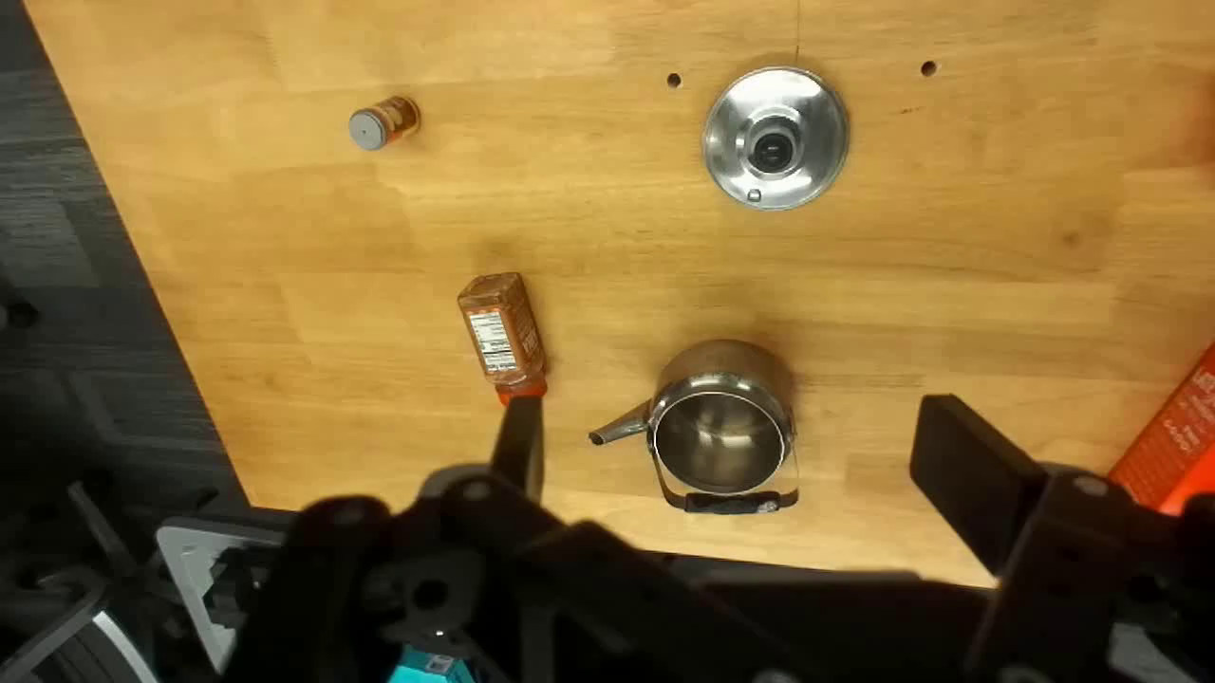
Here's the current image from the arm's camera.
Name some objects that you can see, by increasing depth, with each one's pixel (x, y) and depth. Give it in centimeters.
metal pot lid: [776, 138], 45.1 cm
small spice jar: [373, 127], 47.8 cm
red box: [1171, 460], 47.9 cm
small spice jar: [500, 323], 55.2 cm
metal kettle: [718, 424], 57.0 cm

